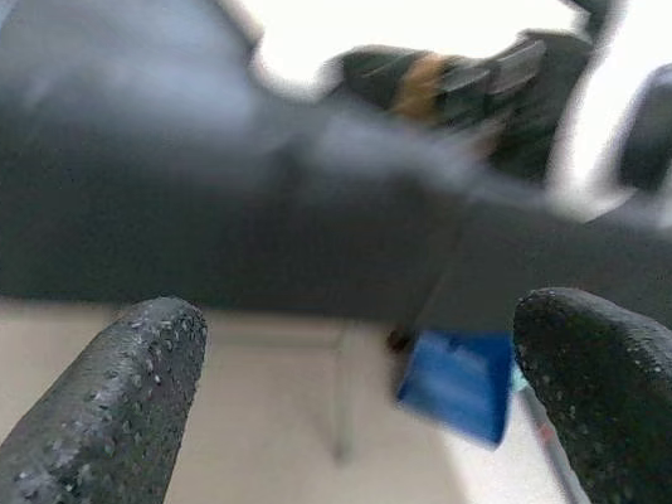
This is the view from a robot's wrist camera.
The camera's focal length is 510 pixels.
From the camera, how far is point (661,363), in cm? 6.9 centimetres
Range to point (86,114), in cm? 21.4 centimetres
From the camera, how far is point (296,171), in cm? 24.5 centimetres
Work out how far point (92,140) is from the camera's viewpoint. In cm, please. 21.0 centimetres
Of point (467,237) and point (149,460), is the latter farther from the camera? Return a boolean. false
